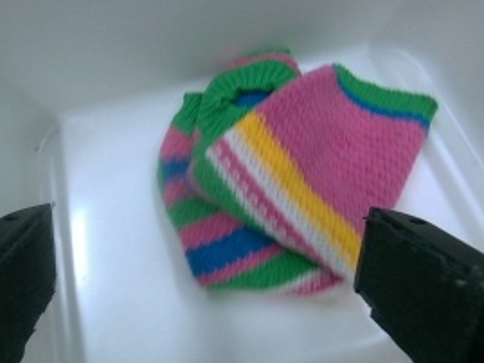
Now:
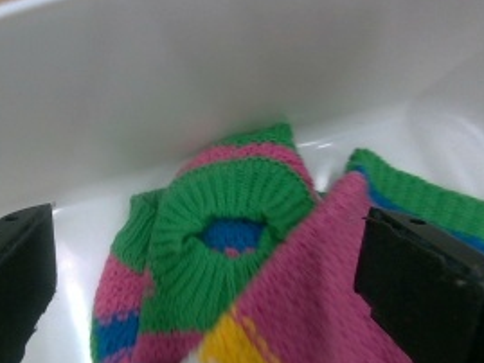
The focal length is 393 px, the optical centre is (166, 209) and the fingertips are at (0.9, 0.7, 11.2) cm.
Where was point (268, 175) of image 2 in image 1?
[274, 65]
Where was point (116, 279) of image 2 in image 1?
[174, 139]
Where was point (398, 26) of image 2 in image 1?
out of view
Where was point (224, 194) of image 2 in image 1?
[246, 78]
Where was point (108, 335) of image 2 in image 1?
[170, 167]
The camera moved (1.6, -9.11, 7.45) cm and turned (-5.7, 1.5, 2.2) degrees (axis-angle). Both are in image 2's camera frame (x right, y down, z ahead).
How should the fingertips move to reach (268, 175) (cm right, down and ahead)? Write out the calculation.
Match in image 1: (274, 65)
Lens distortion: small
Without the rotation = (274, 65) rotated by (5.7, -1.5, -2.2) degrees = (261, 16)
Parallax in y = 16 - 175 = -159 px
Pixels from centre = 16 - 209 = -193 px
Depth = (focal length * move down - pixels from centre * move ahead) / parallax = (393 * (-9.11) - (-193) * 7.45) / (-159) = (-3580.23 - (-1437.85)) / (-159) = -2142.38 / (-159) = 13.5 cm
Right of the camera = (x - centre x) * depth / focal length = (268 - 166) * 13.5 / 393 = 3.5 cm
Down from the camera = (y - centre y) * depth / focal length = (175 - 209) * 13.5 / 393 = -1.2 cm
From the fingertips = (right, down, depth) - fingertips = (3.5, -1.2, 13.5) - (0.9, 0.7, 11.2) = (2.6, -1.9, 2.3) cm
Would closing now pinch that exact spot? no
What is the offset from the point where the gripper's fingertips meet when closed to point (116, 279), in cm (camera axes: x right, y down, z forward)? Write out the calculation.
Match in image 1: (174, 139)
Lens distortion: small
Without the rotation = (174, 139) rotated by (5.7, -1.5, -2.2) degrees = (160, 98)
Parallax in y = 98 - 279 = -181 px
Pixels from centre = 98 - 209 = -111 px
Depth = (focal length * move down - pixels from centre * move ahead) / parallax = (393 * (-9.11) - (-111) * 7.45) / (-181) = (-3580.23 - (-826.95)) / (-181) = -2753.28 / (-181) = 15.2 cm
Right of the camera = (x - centre x) * depth / focal length = (116 - 166) * 15.2 / 393 = -1.9 cm
Down from the camera = (y - centre y) * depth / focal length = (279 - 209) * 15.2 / 393 = 2.7 cm
From the fingertips = (right, down, depth) - fingertips = (-1.9, 2.7, 15.2) - (0.9, 0.7, 11.2) = (-2.8, 2.0, 4.0) cm
Would closing now pinch that exact spot? no
